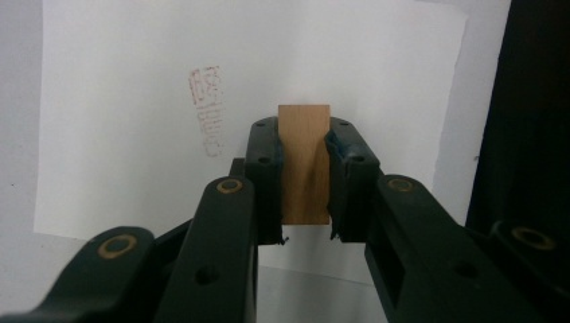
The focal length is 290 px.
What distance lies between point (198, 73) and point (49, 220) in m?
0.080

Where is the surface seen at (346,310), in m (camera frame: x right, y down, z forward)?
(0.024, 0.057, 0.111)

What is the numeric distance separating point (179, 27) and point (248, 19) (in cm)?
2.5

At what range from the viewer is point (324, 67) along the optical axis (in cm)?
10.3

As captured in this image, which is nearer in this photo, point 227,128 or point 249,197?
point 249,197

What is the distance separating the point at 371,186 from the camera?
0.079 m

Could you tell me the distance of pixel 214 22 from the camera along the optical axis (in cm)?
10.2

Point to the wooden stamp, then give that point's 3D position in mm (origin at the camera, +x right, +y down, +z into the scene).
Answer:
(305, 162), at (7, 0, 94)

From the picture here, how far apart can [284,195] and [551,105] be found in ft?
0.328

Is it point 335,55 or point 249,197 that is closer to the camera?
point 249,197

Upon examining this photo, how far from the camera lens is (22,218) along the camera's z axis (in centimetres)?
11.0

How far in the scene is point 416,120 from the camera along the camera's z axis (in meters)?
0.104

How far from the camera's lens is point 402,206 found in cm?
6.8

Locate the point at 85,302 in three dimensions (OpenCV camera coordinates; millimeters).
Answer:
(-32, 23, 47)

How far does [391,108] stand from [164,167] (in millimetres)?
85

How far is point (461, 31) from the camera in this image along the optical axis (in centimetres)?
10.1

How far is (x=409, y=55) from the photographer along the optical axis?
0.334 ft
